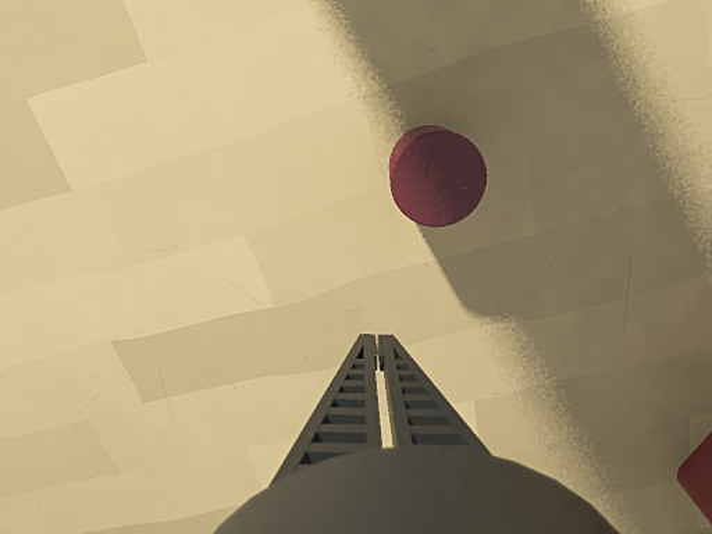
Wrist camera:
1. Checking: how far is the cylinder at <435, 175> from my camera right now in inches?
roughly 7.0 in
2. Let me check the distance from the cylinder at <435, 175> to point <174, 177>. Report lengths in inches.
roughly 5.2 in
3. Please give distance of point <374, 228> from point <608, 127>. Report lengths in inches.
roughly 4.6 in
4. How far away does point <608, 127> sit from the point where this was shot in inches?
roughly 8.3 in
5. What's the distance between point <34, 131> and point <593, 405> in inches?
roughly 13.0 in
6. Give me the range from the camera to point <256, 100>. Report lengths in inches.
roughly 8.5 in
